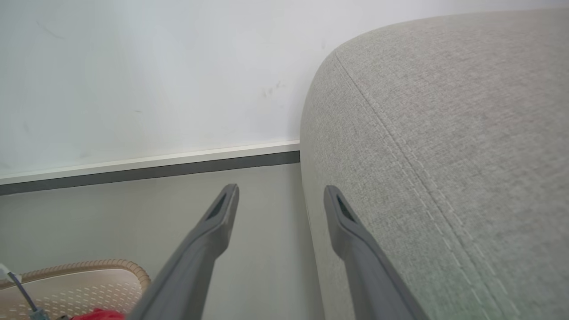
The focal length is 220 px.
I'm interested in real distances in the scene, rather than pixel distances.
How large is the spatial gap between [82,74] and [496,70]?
1.926 feet

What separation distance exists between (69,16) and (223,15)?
0.816 ft

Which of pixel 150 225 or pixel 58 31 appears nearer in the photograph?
pixel 58 31

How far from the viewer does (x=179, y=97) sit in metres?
0.44

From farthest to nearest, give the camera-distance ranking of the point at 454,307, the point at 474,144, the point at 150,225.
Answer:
1. the point at 150,225
2. the point at 474,144
3. the point at 454,307

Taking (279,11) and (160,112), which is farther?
(160,112)

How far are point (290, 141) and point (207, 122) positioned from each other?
0.20 meters

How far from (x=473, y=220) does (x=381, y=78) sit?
12.5 centimetres

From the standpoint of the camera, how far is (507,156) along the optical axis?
9.3cm

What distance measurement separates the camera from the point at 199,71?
1.335ft

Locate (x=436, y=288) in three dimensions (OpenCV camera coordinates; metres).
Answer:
(0.063, 0.046, 0.087)

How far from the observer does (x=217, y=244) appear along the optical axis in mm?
84

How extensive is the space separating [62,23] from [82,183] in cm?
40.9

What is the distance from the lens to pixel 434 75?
0.14 meters

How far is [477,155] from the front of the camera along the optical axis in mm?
100

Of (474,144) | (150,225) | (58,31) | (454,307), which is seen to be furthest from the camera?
(150,225)

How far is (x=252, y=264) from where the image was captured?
1.351 ft

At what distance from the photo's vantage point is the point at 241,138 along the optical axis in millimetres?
529

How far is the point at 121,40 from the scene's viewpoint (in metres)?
0.36

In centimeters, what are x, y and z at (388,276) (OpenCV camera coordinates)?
(3.1, 2.9, 6.3)

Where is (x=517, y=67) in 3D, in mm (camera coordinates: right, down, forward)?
(143, -68, 122)

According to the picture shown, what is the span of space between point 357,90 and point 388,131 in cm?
6.2

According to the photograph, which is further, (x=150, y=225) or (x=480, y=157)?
(x=150, y=225)
